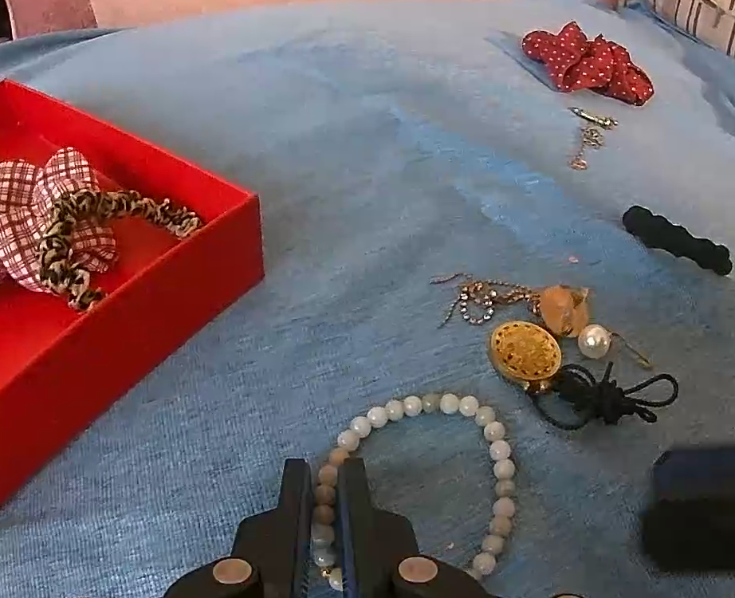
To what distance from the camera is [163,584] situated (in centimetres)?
9.9

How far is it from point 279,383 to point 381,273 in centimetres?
5.7

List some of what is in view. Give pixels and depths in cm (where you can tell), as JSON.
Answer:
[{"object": "blue cloth", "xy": [328, 134], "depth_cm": 23.7}, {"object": "small chain", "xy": [587, 134]}, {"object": "pale bead bracelet", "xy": [496, 453]}, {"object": "red dotted scrunchie", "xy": [587, 62], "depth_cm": 29.0}, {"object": "gold brooch", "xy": [524, 353], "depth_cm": 15.0}, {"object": "black cord", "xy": [607, 401]}]

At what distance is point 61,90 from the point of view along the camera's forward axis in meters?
0.281

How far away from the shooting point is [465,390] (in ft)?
0.479

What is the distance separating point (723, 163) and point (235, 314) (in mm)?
339

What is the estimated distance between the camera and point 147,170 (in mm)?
174

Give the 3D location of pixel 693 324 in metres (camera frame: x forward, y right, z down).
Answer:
(0.171, 0.135, 0.007)

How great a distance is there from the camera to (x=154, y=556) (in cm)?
10.3

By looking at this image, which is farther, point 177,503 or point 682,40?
point 682,40

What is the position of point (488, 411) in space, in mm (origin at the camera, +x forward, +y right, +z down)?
(138, 36, 32)

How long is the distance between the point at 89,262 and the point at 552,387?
0.160 m

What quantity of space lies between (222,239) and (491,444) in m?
0.098

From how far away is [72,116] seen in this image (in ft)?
0.624

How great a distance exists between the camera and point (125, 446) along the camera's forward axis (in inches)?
4.84

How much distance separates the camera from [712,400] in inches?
5.74

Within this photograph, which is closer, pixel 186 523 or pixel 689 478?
pixel 689 478
